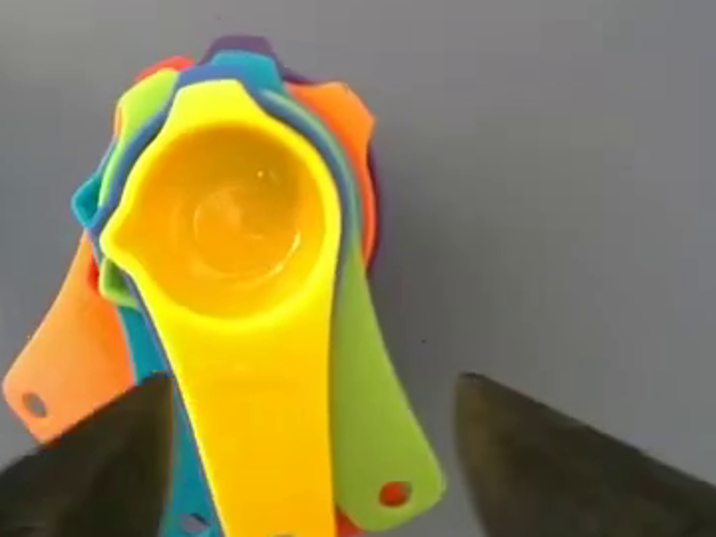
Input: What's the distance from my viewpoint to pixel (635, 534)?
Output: about 0.066 m
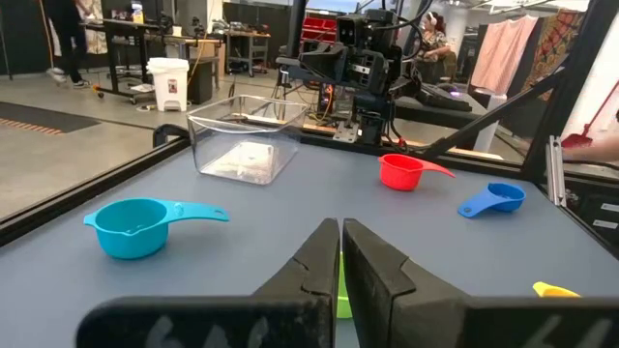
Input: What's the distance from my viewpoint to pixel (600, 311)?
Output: about 0.035 m
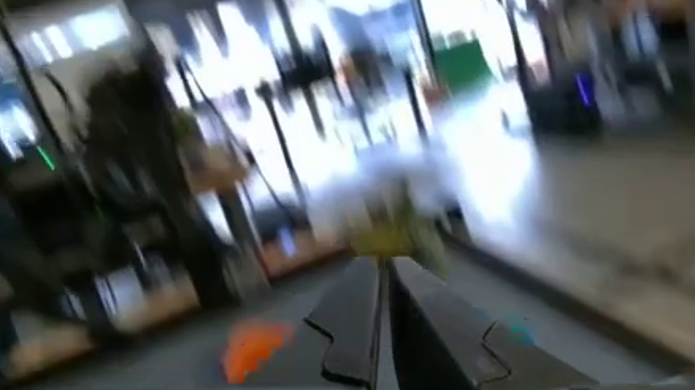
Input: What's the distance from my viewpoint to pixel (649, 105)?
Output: about 3.597 m
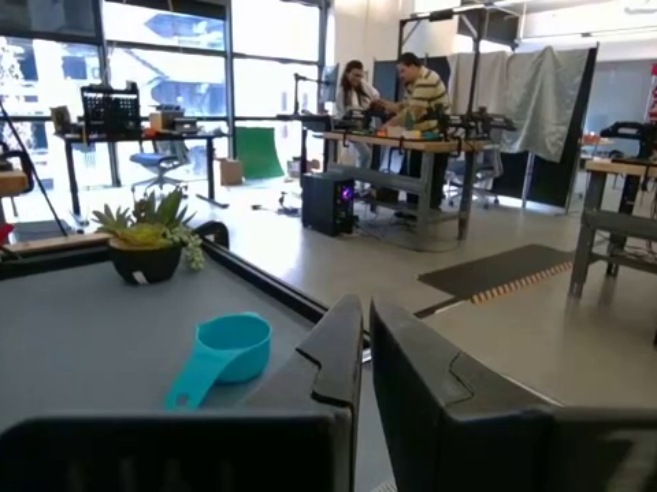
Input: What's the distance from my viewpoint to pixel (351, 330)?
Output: about 0.084 m
